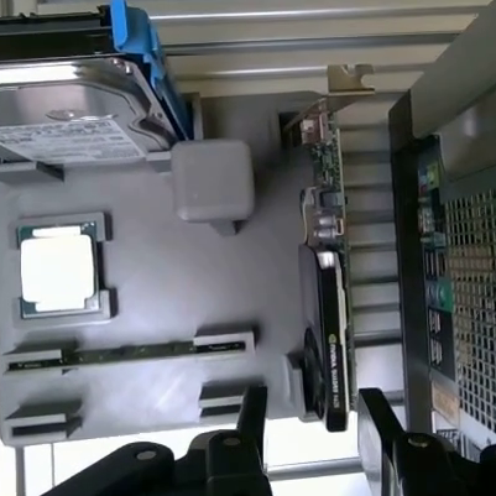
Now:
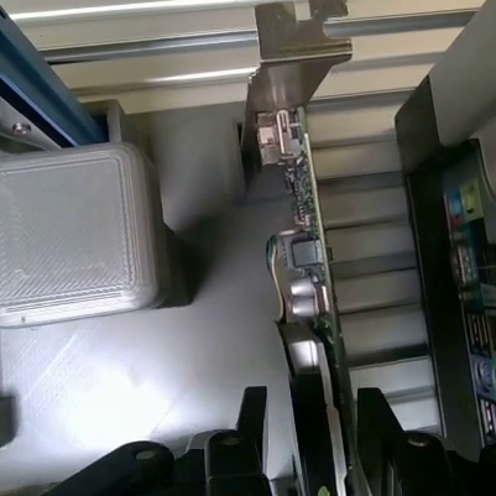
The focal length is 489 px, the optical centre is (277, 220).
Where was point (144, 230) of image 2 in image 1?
[250, 180]
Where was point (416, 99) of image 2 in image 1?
[403, 103]
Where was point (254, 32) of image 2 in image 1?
[292, 40]
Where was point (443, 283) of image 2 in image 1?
[412, 232]
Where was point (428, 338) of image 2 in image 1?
[399, 268]
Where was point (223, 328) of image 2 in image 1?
[258, 252]
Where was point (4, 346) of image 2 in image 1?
[110, 254]
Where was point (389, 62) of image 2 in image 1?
[390, 69]
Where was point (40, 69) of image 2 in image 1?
[172, 82]
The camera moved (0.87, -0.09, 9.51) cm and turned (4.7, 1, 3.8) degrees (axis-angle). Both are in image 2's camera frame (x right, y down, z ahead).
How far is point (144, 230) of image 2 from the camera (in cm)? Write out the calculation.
In image 1: (250, 180)
Lens distortion: small
With the camera's turn undone = (250, 180) rotated by (-4.7, -1, -3.8) degrees = (240, 222)
Disparity in x = 240 − 144 = 96 px
Pixels from centre = 240 − 277 = -37 px
Depth = (focal length × move right − pixels from centre × move ahead) ÷ disparity = (489 × 0.87 − (-37) × 9.51) ÷ 96 = (425.43 − (-351.87)) ÷ 96 = 777.3 ÷ 96 = 8.1 cm
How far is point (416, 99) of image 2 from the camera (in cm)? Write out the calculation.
In image 1: (403, 103)
Lens distortion: small
With the camera's turn undone = (403, 103) rotated by (-4.7, -1, -3.8) degrees = (385, 137)
Disparity in y = 137 − 99 = 38 px
Pixels from centre = 137 − 220 = -83 px
Depth = (focal length × move down − pixels from centre × move ahead) ÷ disparity = (489 × (-0.09) − (-83) × 9.51) ÷ 38 = (-44.01 − (-789.33)) ÷ 38 = 745.32 ÷ 38 = 19.6 cm
